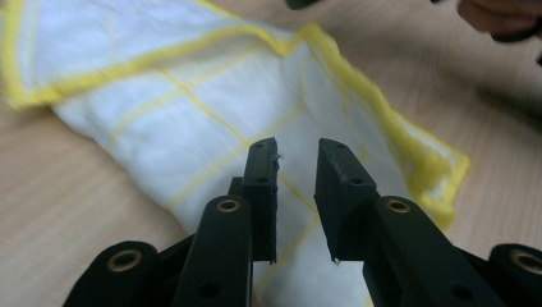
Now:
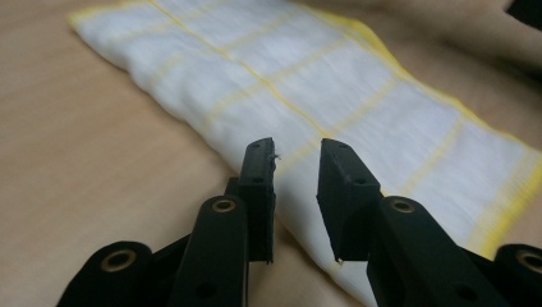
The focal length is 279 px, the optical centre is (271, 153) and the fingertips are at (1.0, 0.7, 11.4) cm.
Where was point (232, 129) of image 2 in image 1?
[138, 146]
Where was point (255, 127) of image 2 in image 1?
[165, 140]
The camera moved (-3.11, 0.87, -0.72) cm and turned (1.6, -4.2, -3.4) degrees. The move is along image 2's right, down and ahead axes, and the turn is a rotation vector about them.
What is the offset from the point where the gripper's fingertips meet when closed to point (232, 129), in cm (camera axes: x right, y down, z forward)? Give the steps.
Same point in image 1: (138, 146)
Lens distortion: small
Corrected for the turn = (138, 146) rotated by (-1.6, 4.2, 3.4) degrees = (163, 147)
Parallax in x = 163 − 232 = -69 px
Pixels from centre = 163 − 271 = -108 px
Depth = (focal length × move right − pixels from centre × move ahead) ÷ parallax = (279 × (-3.11) − (-108) × (-0.72)) ÷ (-69) = (-867.69 − 77.76) ÷ (-69) = -945.45 ÷ (-69) = 13.7 cm
Right of the camera = (x − centre x) × depth ÷ focal length = (232 − 271) × 13.7 ÷ 279 = -1.9 cm
Down from the camera = (y − centre y) × depth ÷ focal length = (129 − 153) × 13.7 ÷ 279 = -1.2 cm
From the fingertips = (right, down, depth) − fingertips = (-1.9, -1.2, 13.7) − (1.0, 0.7, 11.4) = (-2.9, -1.9, 2.3) cm
Between the fingers? no
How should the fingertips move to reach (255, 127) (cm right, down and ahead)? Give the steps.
Same point in image 1: (165, 140)
Lens distortion: small
Corrected for the turn = (165, 140) rotated by (-1.6, 4.2, 3.4) degrees = (189, 143)
Parallax in x = 189 − 255 = -66 px
Pixels from centre = 189 − 271 = -82 px
Depth = (focal length × move right − pixels from centre × move ahead) ÷ parallax = (279 × (-3.11) − (-82) × (-0.72)) ÷ (-66) = (-867.69 − 59.04) ÷ (-66) = -926.73 ÷ (-66) = 14.0 cm
Right of the camera = (x − centre x) × depth ÷ focal length = (255 − 271) × 14.0 ÷ 279 = -0.8 cm
Down from the camera = (y − centre y) × depth ÷ focal length = (127 − 153) × 14.0 ÷ 279 = -1.3 cm
From the fingertips = (right, down, depth) − fingertips = (-0.8, -1.3, 14.0) − (1.0, 0.7, 11.4) = (-1.8, -2.0, 2.6) cm
Between the fingers? no
